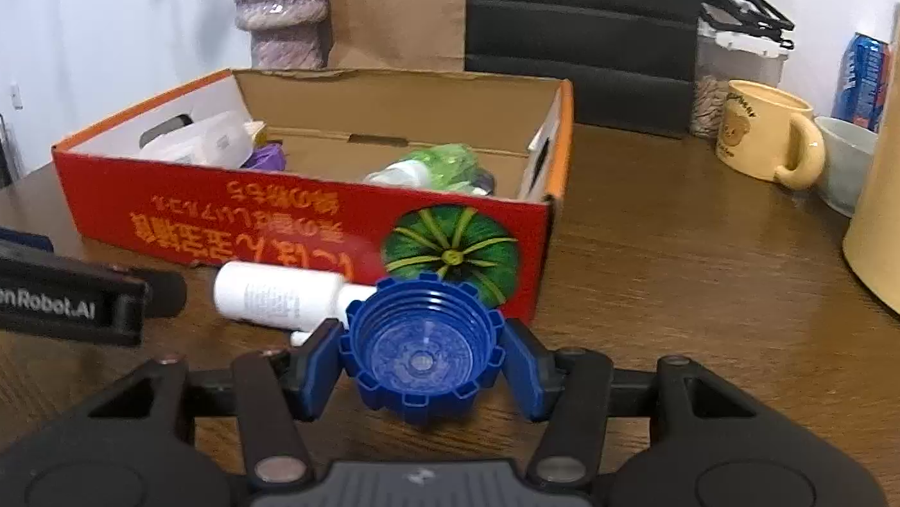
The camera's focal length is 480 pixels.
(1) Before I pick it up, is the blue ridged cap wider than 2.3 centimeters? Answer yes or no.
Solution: Yes.
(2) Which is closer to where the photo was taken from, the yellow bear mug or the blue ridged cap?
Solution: blue ridged cap
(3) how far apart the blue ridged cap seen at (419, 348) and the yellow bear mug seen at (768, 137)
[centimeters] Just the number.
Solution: 39.9
